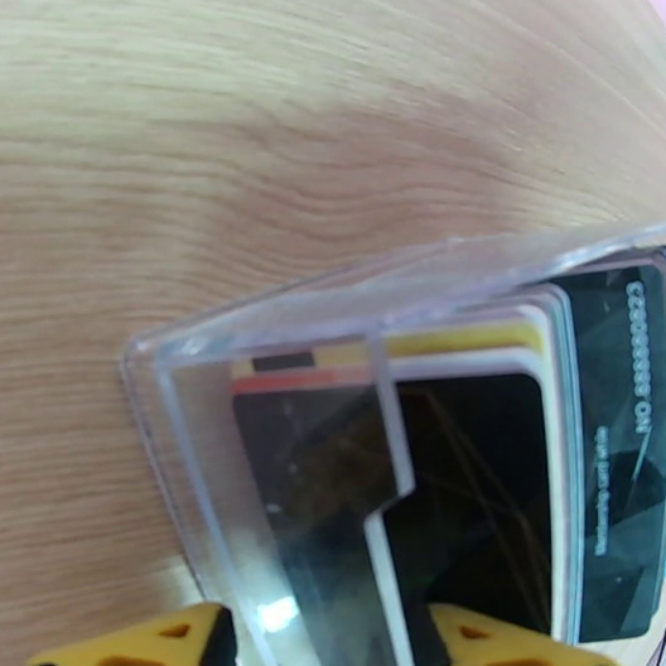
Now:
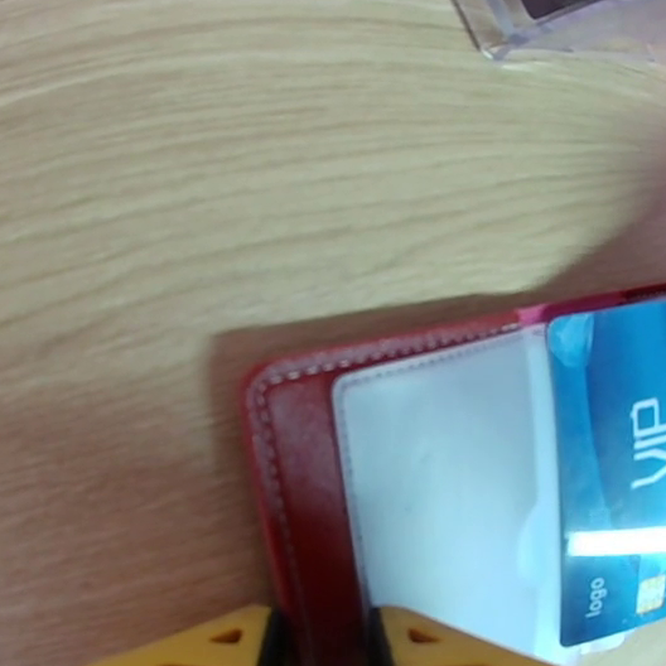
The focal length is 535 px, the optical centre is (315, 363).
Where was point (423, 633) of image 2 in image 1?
on the gripper
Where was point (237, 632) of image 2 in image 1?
on the gripper
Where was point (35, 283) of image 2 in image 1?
out of view
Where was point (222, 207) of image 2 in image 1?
out of view
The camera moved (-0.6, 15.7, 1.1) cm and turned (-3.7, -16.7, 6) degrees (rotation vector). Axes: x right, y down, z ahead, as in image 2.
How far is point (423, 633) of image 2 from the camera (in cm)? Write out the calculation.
Same point in image 1: it moves with the camera, so can't triangulate
Estimated depth ≈ 7.7 cm
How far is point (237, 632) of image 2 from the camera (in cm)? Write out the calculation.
Same point in image 1: it moves with the camera, so can't triangulate
Estimated depth ≈ 7.8 cm
